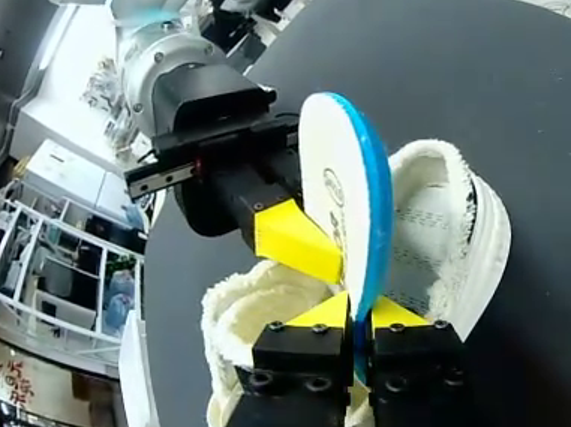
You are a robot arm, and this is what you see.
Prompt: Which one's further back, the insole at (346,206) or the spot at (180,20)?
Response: The spot at (180,20).

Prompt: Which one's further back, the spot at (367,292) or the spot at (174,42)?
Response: The spot at (174,42).

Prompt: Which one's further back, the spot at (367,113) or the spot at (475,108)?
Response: The spot at (367,113).

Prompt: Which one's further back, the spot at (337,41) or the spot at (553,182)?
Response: The spot at (337,41).

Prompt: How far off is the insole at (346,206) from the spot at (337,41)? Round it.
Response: 13 inches.

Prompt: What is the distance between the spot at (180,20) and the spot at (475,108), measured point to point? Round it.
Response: 11 inches.

